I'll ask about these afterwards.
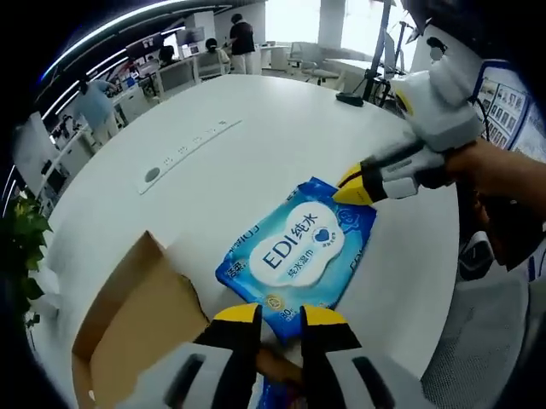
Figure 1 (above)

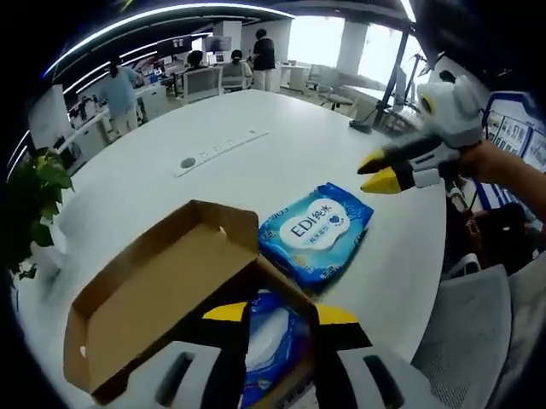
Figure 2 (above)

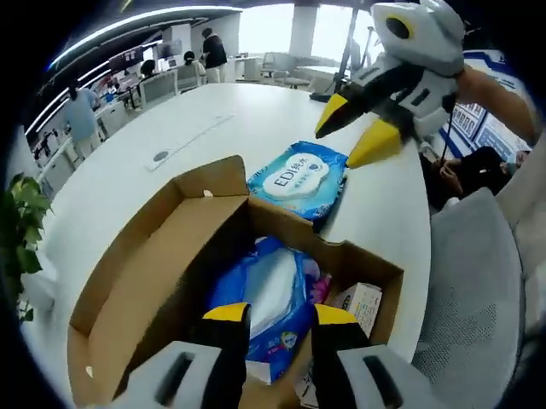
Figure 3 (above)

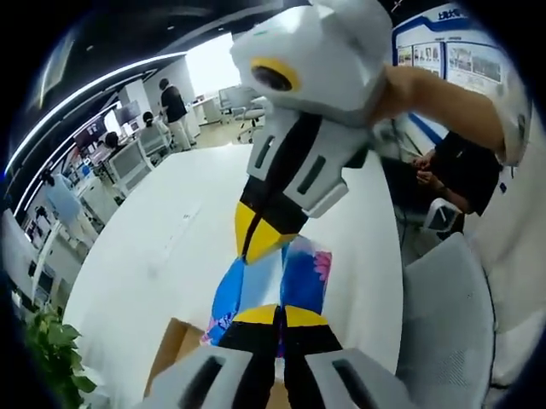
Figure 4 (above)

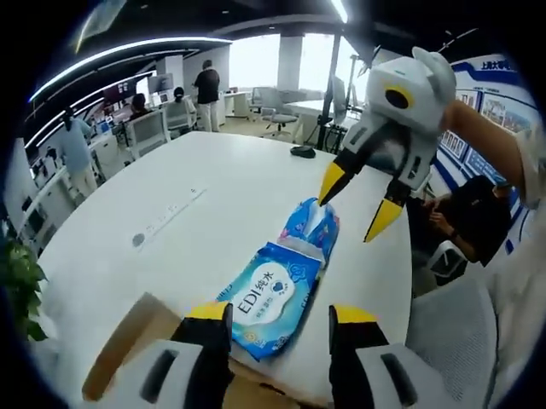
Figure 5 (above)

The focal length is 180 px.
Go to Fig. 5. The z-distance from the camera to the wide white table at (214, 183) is 49.7 cm.
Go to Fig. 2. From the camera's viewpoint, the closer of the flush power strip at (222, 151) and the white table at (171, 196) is the white table.
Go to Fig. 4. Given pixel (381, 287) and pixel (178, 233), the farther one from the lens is pixel (178, 233).
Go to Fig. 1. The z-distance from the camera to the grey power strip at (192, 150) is 33.1 cm.
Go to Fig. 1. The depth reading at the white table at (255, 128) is 36.7 cm.
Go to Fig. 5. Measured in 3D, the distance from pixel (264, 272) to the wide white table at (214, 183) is 34.8 cm.
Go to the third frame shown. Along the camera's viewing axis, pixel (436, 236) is 25.2 cm out.
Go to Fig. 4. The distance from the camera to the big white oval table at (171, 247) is 43.6 cm.
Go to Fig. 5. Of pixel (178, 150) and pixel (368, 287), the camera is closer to pixel (368, 287).
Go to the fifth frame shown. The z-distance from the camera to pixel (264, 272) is 26.6 cm.
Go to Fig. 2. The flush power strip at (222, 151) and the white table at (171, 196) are 17.4 cm apart.
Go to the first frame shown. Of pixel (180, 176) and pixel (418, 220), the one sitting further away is pixel (180, 176).
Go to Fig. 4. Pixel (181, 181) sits 66.3 cm from the camera.
